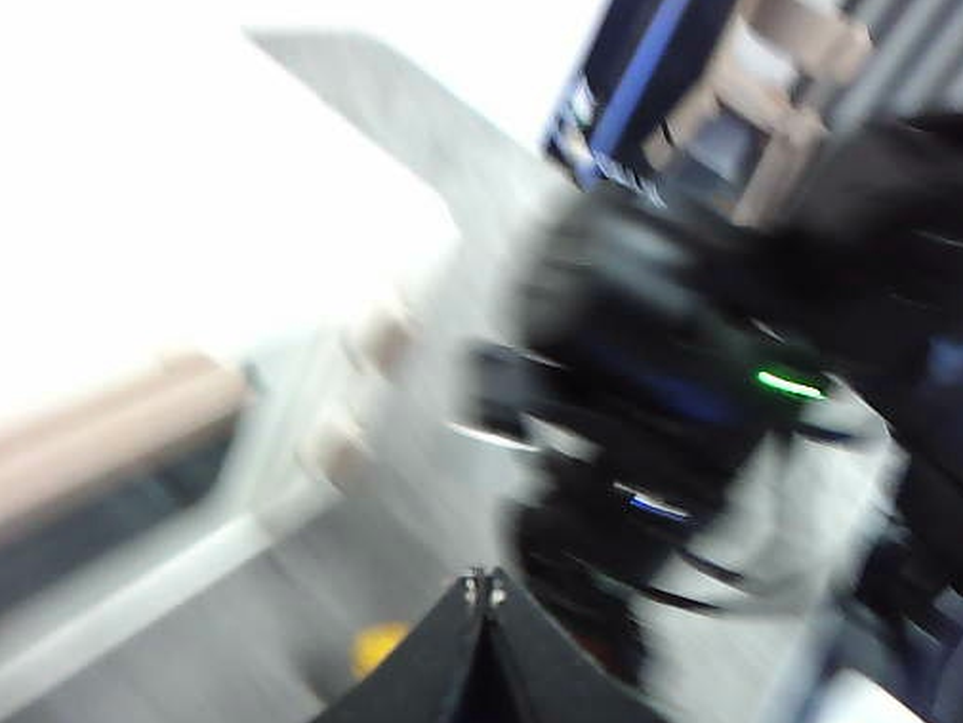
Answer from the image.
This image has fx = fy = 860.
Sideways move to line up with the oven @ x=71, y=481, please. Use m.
left by 0.108 m
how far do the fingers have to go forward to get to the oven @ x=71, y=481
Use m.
0.102 m
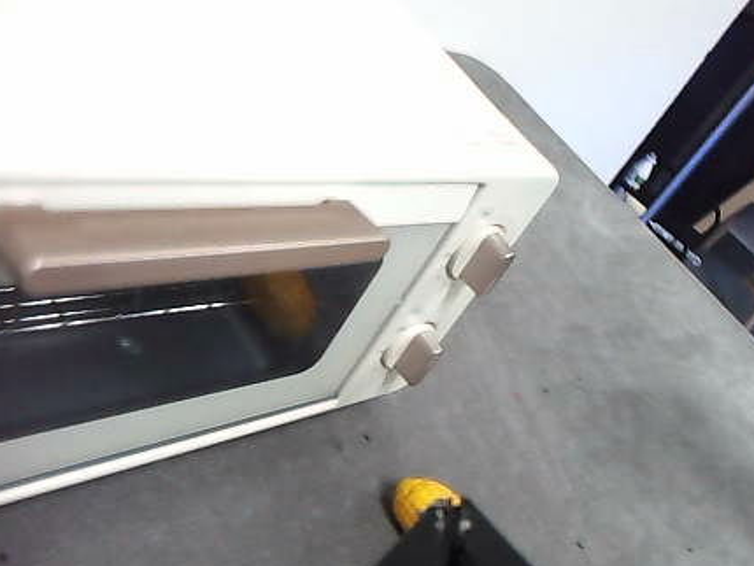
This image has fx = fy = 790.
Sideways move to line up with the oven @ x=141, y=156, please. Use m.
left by 0.093 m
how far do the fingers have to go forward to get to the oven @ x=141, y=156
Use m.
0.139 m
